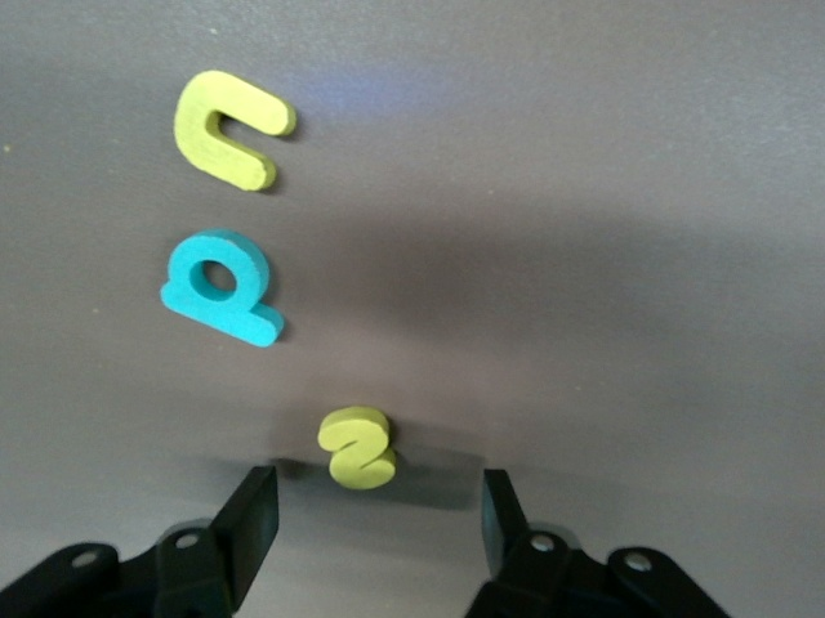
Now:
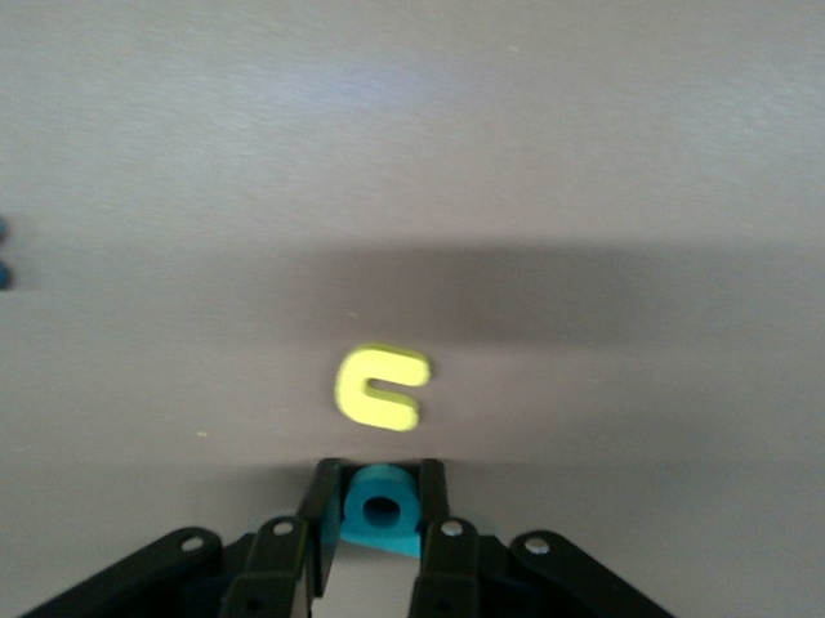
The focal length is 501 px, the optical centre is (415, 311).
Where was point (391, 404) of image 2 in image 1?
[239, 153]
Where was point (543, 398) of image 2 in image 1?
[426, 193]
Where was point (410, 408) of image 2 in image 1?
[263, 165]
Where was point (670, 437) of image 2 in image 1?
[562, 275]
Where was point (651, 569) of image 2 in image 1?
[509, 424]
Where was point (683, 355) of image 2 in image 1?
[598, 178]
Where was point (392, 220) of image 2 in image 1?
out of view
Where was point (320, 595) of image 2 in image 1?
on the gripper
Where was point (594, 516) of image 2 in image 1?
[459, 351]
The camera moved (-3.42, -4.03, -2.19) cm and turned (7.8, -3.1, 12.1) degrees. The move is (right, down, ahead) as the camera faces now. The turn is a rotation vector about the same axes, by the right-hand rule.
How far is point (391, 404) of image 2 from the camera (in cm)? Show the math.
Match in image 1: (239, 153)
Lens distortion: small
Corrected for the turn = (239, 153) rotated by (-7.8, 3.1, -12.1) degrees = (252, 262)
Shift in y = 262 - 404 = -142 px
Pixels from centre = 262 - 311 = -49 px
Depth = (focal length * move down - pixels from centre * move ahead) / shift = (501 * (-4.03) - (-49) * (-2.19)) / (-142) = (-2019.03 - 107.31) / (-142) = -2126.34 / (-142) = 15.0 cm
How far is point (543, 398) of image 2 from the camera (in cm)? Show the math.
Match in image 1: (426, 193)
Lens distortion: small
Corrected for the turn = (426, 193) rotated by (-7.8, 3.1, -12.1) degrees = (435, 260)
Shift in y = 260 - 398 = -138 px
Pixels from centre = 260 - 311 = -51 px
Depth = (focal length * move down - pixels from centre * move ahead) / shift = (501 * (-4.03) - (-51) * (-2.19)) / (-138) = (-2019.03 - 111.69) / (-138) = -2130.72 / (-138) = 15.4 cm
